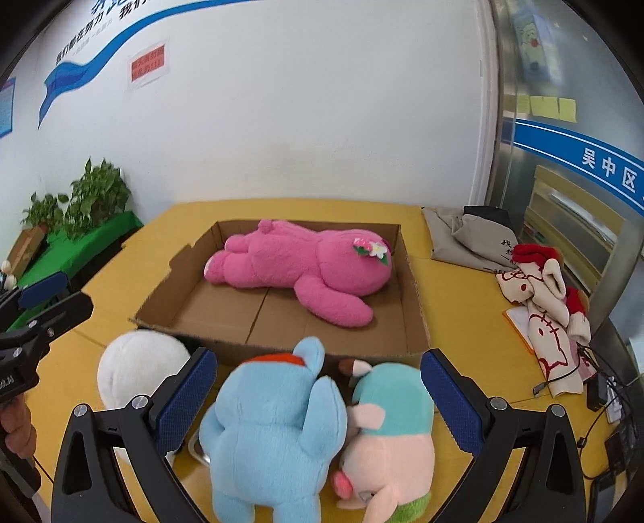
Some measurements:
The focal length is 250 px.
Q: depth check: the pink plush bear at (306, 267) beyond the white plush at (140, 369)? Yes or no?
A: Yes
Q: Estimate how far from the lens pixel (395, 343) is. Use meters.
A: About 0.371 meters
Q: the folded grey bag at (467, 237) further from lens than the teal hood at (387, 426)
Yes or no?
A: Yes
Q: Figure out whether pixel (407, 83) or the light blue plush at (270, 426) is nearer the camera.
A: The light blue plush at (270, 426)
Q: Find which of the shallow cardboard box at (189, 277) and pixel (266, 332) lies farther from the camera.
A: The shallow cardboard box at (189, 277)
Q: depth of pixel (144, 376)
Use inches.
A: About 8.0 inches
